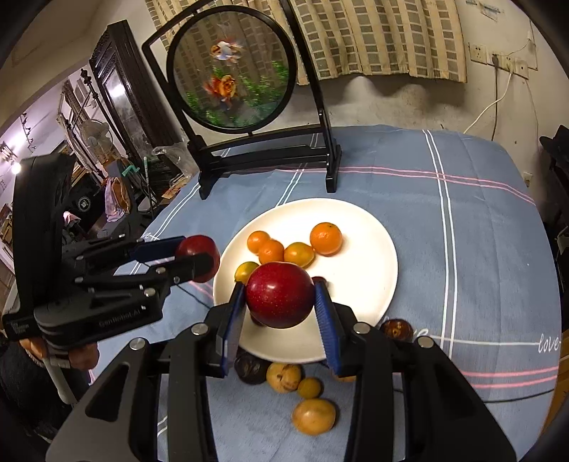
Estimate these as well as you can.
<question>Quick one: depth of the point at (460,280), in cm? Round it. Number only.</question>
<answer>21</answer>
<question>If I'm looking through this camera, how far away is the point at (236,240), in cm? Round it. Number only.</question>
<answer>36</answer>
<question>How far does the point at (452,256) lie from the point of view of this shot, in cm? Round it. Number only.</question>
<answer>23</answer>
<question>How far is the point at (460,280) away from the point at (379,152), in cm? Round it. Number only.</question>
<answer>32</answer>
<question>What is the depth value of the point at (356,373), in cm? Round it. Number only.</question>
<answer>6</answer>
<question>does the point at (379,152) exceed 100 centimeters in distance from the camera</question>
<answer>No</answer>
